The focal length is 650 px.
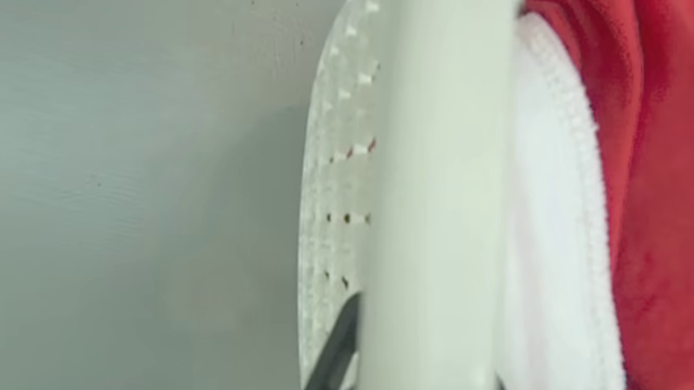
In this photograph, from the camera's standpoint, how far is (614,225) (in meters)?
0.116

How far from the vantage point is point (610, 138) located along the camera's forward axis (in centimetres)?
11.7

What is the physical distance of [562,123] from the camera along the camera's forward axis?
0.113 metres

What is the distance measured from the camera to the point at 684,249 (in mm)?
115

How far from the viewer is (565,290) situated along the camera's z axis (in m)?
0.112

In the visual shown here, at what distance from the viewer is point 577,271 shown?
0.113 meters

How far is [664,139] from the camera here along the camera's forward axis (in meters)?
0.117

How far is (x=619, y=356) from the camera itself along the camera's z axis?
0.380 ft
